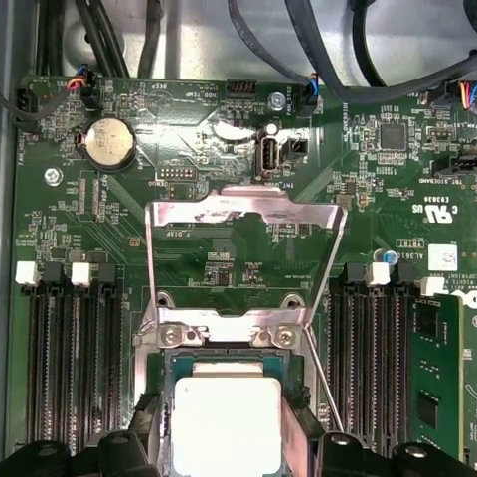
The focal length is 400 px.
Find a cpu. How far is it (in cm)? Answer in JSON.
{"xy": [224, 422], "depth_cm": 14.8}
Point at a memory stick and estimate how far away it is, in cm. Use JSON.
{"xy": [438, 369], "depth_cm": 14.6}
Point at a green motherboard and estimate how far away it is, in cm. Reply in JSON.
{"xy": [209, 257], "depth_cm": 16.7}
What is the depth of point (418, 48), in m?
0.19
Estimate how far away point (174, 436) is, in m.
0.15
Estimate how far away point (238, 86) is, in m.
0.17
